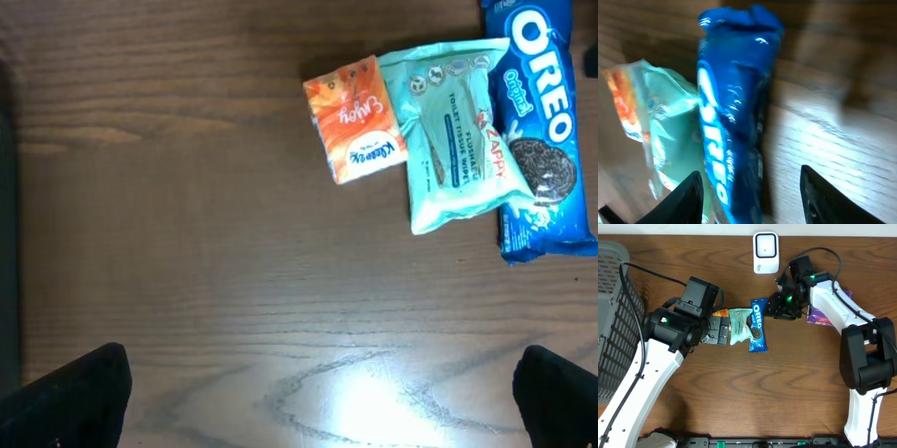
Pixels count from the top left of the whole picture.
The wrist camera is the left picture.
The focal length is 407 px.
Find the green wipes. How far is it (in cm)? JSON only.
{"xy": [455, 134], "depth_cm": 26.0}
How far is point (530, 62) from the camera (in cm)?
25.5
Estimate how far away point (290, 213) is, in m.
0.31
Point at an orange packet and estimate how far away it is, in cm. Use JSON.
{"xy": [353, 121], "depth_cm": 27.1}
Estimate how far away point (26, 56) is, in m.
0.32
